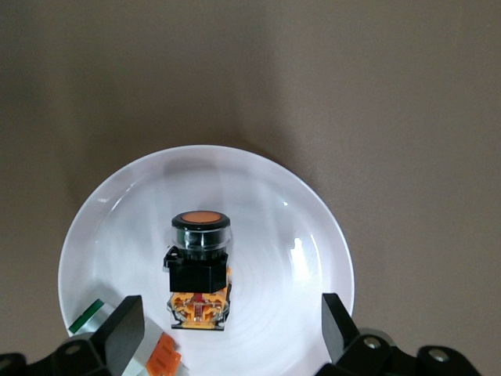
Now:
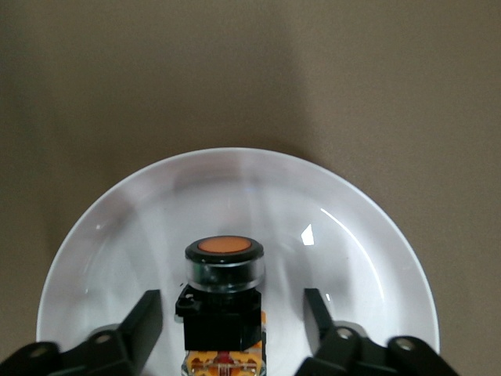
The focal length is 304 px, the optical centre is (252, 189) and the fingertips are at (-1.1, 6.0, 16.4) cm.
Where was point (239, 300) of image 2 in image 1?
[211, 257]
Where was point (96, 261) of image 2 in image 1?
[103, 225]
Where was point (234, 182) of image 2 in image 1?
[212, 170]
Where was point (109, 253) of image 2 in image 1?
[114, 219]
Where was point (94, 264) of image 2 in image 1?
[101, 227]
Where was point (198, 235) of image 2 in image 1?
[182, 208]
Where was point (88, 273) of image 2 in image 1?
[97, 234]
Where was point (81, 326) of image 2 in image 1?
[90, 275]
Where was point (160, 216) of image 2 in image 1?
[153, 193]
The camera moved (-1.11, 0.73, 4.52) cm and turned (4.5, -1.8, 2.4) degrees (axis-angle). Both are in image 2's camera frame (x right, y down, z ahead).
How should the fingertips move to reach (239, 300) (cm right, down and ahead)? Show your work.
In image 1: (211, 257)
Lens distortion: small
Corrected for the turn = (211, 257) rotated by (-4.5, 1.8, -2.4) degrees = (223, 284)
Parallax in x = 223 - 239 = -16 px
Pixels from centre = 223 - 252 = -29 px
Depth = (focal length * move right - pixels from centre * move ahead) / parallax = (304 * (-1.11) - (-29) * 4.52) / (-16) = (-337.44 - (-131.08)) / (-16) = -206.36 / (-16) = 12.9 cm
Right of the camera = (x - centre x) * depth / focal length = (239 - 252) * 12.9 / 304 = -0.6 cm
Down from the camera = (y - centre y) * depth / focal length = (300 - 189) * 12.9 / 304 = 4.7 cm
From the fingertips = (right, down, depth) - fingertips = (-0.6, 4.7, 12.9) - (-1.1, 6.0, 16.4) = (0.5, -1.3, -3.5) cm
If I closed now, would that point be between the fingertips? maybe
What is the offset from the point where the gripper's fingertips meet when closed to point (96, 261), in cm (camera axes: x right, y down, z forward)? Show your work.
In image 1: (103, 225)
Lens distortion: small
Corrected for the turn = (103, 225) rotated by (-4.5, 1.8, -2.4) degrees = (115, 255)
Parallax in x = 115 - 96 = 19 px
Pixels from centre = 115 - 252 = -137 px
Depth = (focal length * move right - pixels from centre * move ahead) / parallax = (304 * (-1.11) - (-137) * 4.52) / 19 = (-337.44 - (-619.24)) / 19 = 281.8 / 19 = 14.8 cm
Right of the camera = (x - centre x) * depth / focal length = (96 - 252) * 14.8 / 304 = -7.6 cm
Down from the camera = (y - centre y) * depth / focal length = (261 - 189) * 14.8 / 304 = 3.5 cm
From the fingertips = (right, down, depth) - fingertips = (-7.6, 3.5, 14.8) - (-1.1, 6.0, 16.4) = (-6.5, -2.5, -1.6) cm
If I closed now, would that point be between the fingertips? no
